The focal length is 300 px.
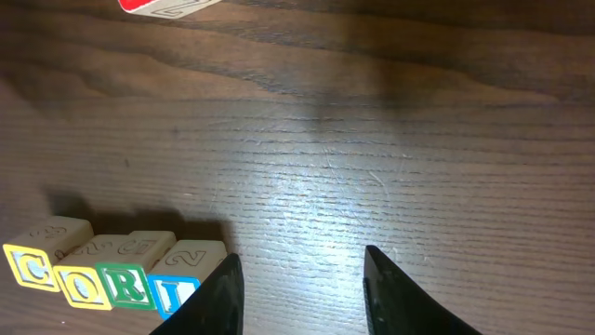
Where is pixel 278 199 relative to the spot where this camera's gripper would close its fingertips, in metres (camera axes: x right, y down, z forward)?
(-0.008, -0.018, 0.059)

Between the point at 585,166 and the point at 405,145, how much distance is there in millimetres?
69

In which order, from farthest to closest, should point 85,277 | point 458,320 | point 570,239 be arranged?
point 85,277
point 570,239
point 458,320

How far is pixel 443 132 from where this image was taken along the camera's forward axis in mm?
126

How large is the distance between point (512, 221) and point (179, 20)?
17.2 centimetres

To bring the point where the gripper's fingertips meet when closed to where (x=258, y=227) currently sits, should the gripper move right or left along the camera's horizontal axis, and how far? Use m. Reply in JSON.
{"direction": "left", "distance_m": 0.019}

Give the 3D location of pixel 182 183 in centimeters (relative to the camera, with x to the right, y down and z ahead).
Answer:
(-6.0, 1.0, 16.3)

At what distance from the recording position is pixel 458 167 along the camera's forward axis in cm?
12.9

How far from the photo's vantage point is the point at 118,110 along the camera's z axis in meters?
0.154

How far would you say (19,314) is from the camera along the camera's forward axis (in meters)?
0.243

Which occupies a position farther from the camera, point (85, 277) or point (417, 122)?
point (85, 277)

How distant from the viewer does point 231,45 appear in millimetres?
131

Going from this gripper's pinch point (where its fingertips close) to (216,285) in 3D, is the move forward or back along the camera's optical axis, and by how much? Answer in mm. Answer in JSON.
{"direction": "back", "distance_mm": 22}

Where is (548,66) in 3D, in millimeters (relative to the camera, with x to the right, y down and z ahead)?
(94, -37, 110)

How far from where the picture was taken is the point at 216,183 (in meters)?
0.158

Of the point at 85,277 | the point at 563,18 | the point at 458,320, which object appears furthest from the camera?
the point at 85,277

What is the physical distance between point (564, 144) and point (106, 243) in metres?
0.233

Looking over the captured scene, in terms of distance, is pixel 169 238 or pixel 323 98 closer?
pixel 323 98

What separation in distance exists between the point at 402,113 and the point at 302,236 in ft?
0.259

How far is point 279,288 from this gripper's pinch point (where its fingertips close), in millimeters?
89

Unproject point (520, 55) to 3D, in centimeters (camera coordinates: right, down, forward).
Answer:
(8.4, -4.1, 11.0)

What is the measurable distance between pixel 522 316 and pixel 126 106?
0.226 metres

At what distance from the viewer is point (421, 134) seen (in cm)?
12.8

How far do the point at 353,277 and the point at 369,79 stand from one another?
0.337ft

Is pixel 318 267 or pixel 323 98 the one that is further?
pixel 318 267

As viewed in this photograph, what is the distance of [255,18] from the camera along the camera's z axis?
0.125 meters

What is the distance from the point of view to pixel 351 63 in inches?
4.86
